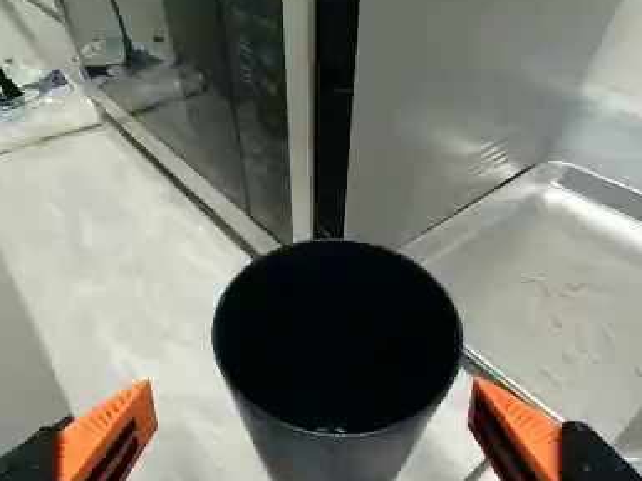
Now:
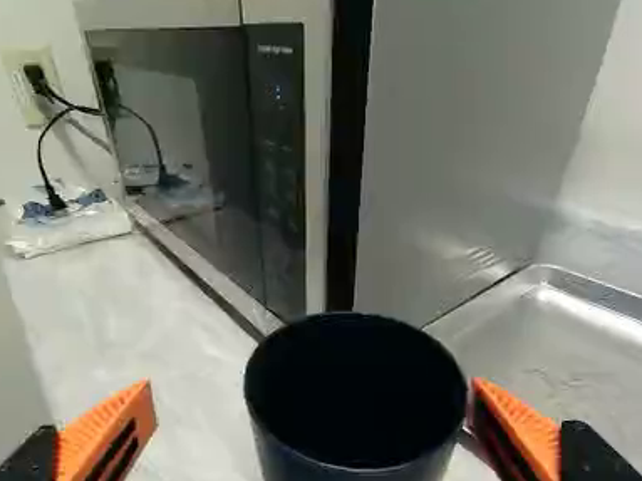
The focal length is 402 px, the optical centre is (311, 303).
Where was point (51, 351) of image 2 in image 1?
[26, 263]
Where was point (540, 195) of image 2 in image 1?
[563, 78]
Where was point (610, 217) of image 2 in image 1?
[639, 105]
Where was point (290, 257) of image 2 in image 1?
[272, 161]
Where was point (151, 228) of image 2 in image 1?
[120, 120]
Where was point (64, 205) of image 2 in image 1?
[19, 92]
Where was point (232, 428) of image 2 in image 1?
hidden
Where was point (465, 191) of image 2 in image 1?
[478, 76]
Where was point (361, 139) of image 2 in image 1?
[353, 9]
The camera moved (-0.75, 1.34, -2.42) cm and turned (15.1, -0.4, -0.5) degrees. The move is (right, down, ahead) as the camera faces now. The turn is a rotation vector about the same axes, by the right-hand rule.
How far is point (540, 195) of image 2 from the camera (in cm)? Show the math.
In image 1: (563, 78)
Lens distortion: small
Without the rotation = (563, 78) rotated by (-15.1, 0.4, 0.5) degrees = (543, 203)
Shift in y = 203 - 195 = 8 px, too small to triangulate
Depth ≈ 44.9 cm
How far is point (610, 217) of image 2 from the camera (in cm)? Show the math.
In image 1: (639, 105)
Lens distortion: too large to triangulate
Depth ≈ 49.1 cm
